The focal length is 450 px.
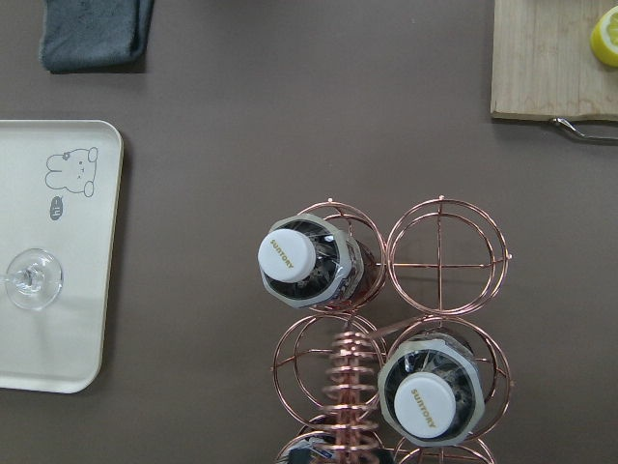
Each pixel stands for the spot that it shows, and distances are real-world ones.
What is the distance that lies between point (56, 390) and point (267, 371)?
0.234m

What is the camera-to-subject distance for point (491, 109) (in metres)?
0.474

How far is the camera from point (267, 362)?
18.74 inches

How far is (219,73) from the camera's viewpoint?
0.525 metres

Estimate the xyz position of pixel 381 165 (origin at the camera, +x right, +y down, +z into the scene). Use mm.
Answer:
(79, -75, 490)

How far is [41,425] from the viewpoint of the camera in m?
0.492

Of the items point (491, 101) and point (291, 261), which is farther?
point (491, 101)

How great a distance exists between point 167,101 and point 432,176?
316mm

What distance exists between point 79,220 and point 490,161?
463mm

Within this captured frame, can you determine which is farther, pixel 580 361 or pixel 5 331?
pixel 5 331

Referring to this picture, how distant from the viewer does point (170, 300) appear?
496mm

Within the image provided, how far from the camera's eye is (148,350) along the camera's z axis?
1.612ft

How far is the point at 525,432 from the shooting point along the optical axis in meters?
0.438

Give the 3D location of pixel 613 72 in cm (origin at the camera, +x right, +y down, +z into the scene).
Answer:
(31.3, -16.6, 45.9)

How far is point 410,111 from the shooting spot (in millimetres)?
494

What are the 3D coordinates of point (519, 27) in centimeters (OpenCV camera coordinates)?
(22.5, -22.2, 48.1)

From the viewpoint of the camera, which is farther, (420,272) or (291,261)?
(420,272)

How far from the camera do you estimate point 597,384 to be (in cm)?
43.7

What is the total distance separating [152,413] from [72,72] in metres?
0.412

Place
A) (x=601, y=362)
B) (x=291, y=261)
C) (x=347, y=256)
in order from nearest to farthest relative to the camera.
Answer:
(x=291, y=261)
(x=347, y=256)
(x=601, y=362)

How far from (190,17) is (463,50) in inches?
12.62

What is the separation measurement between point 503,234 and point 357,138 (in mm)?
185

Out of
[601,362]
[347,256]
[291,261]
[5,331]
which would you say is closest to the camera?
[291,261]
